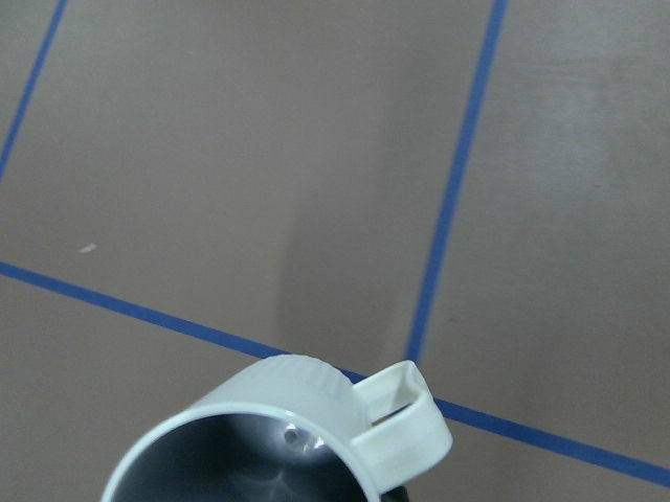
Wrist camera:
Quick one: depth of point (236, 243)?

14.5 inches

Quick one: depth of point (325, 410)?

5.8 inches

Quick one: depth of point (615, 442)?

11.2 inches

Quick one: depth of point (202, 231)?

14.8 inches

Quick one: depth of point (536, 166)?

12.9 inches

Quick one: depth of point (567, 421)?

11.5 inches

